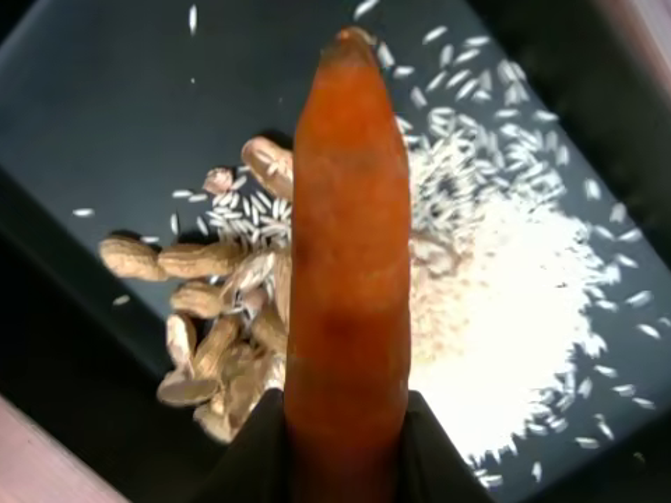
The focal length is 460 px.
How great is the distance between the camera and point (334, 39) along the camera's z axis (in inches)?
5.39

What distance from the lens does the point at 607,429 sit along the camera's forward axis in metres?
0.168

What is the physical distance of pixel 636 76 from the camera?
0.436 ft

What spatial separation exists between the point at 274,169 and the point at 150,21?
5.9cm

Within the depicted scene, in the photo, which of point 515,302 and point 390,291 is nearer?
point 390,291

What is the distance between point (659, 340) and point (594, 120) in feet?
0.267

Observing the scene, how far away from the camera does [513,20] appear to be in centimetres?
13.2

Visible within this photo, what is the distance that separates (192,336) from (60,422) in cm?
4.7

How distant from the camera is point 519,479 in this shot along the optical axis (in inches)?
6.93

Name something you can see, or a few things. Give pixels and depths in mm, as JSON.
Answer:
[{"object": "black tray", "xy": [60, 126], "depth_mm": 150}]

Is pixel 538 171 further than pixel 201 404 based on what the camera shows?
No

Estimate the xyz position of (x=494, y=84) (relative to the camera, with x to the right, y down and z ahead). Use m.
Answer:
(0.048, -0.051, 0.137)

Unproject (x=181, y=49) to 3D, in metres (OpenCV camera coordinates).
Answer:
(-0.048, -0.063, 0.141)

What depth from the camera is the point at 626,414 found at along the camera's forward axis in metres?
0.165

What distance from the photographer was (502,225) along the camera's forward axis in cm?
14.8

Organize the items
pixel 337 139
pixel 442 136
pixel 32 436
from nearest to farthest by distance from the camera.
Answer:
1. pixel 337 139
2. pixel 442 136
3. pixel 32 436

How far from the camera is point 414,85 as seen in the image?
139 mm

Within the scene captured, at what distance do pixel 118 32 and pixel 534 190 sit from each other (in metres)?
0.140
